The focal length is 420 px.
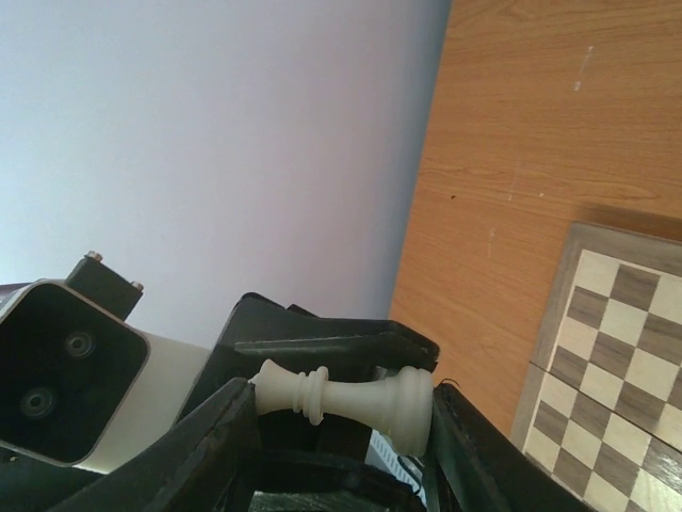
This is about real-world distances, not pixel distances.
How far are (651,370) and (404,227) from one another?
0.430 metres

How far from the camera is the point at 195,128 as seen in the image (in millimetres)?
521

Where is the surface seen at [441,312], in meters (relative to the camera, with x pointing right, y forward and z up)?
(0.136, 0.566, -0.077)

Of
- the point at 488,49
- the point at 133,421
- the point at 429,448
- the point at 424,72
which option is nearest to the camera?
the point at 429,448

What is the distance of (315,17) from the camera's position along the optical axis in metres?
0.540

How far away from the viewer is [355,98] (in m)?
0.596

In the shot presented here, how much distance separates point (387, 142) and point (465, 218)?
0.618 ft

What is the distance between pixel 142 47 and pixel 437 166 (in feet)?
1.288

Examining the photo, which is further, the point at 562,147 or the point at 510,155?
the point at 510,155

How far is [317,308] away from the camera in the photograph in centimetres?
67.9

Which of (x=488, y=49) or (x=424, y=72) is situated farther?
(x=424, y=72)

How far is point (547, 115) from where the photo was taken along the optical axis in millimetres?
426

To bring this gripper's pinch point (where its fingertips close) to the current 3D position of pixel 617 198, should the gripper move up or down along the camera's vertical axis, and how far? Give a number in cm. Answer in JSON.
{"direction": "up", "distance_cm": 8.3}

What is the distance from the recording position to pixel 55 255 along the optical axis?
19.57 inches

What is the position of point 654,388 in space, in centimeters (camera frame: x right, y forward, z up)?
(23.9, 31.5, -10.2)

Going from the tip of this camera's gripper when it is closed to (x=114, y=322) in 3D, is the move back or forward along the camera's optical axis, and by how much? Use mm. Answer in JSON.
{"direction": "forward", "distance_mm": 33}

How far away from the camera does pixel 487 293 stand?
495 millimetres

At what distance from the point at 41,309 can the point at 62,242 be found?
456 mm

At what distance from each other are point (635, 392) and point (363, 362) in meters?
0.327

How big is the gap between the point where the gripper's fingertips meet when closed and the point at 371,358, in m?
0.013

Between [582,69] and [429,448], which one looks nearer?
[429,448]

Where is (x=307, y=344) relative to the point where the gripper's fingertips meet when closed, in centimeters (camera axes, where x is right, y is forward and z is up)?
(-1.0, 1.7, 1.0)

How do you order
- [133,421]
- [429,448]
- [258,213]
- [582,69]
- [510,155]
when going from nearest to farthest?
[429,448], [133,421], [582,69], [510,155], [258,213]

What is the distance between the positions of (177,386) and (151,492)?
3.68 inches

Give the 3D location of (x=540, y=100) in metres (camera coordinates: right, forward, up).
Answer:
(0.209, 0.434, 0.162)

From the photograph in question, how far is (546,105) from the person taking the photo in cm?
42.8

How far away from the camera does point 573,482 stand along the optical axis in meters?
0.370
